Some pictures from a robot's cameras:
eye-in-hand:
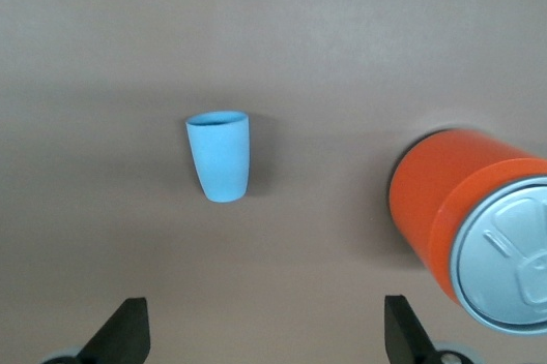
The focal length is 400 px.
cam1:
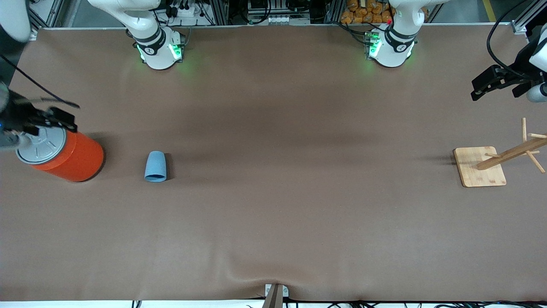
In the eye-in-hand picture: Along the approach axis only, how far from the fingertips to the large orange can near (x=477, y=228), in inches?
7.8
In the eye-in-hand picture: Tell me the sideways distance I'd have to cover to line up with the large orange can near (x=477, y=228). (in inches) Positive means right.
7.1
